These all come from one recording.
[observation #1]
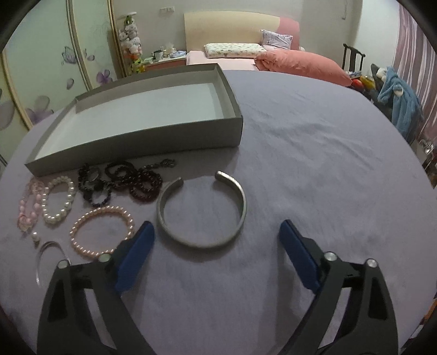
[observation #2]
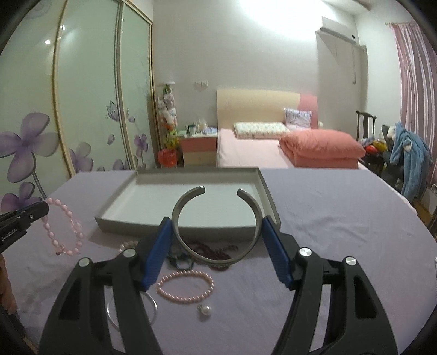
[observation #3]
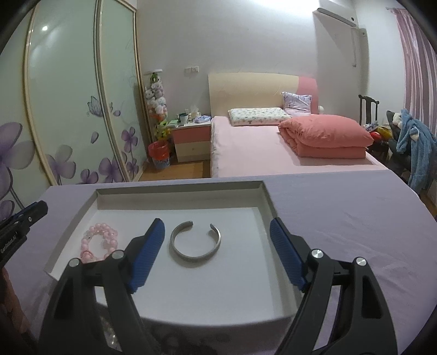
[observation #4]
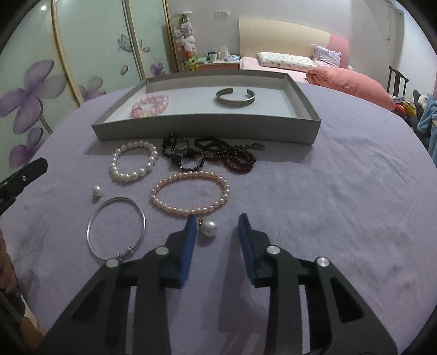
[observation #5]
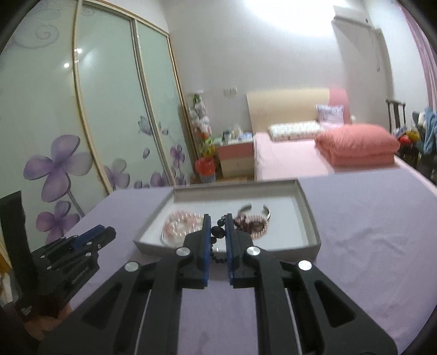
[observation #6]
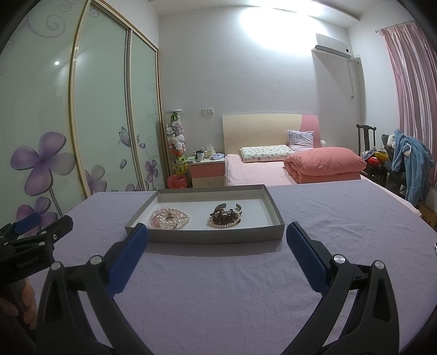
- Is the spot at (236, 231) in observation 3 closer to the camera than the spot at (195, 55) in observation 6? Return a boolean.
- True
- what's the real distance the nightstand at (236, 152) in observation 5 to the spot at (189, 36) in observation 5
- Roughly 1846 mm
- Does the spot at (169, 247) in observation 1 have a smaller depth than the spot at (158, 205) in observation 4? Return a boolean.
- True
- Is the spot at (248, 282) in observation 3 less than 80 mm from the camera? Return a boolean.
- False
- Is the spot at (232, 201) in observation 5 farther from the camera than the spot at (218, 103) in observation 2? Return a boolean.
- False
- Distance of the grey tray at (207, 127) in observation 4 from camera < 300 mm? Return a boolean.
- True
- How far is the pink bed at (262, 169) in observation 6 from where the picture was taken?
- Roughly 1650 mm
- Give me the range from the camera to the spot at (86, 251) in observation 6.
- Roughly 261 mm
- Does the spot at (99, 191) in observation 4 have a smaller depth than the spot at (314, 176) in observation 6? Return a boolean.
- True
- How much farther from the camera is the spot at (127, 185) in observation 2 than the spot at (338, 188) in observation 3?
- 93 mm
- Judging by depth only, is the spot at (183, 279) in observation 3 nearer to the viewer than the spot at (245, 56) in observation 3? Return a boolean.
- True
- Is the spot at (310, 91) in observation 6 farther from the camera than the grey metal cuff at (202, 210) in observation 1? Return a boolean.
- True
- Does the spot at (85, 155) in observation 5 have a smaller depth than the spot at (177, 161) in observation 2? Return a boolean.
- True
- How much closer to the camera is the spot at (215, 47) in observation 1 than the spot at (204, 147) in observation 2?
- 650 mm
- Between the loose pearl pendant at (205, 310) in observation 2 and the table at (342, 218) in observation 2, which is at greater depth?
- The table
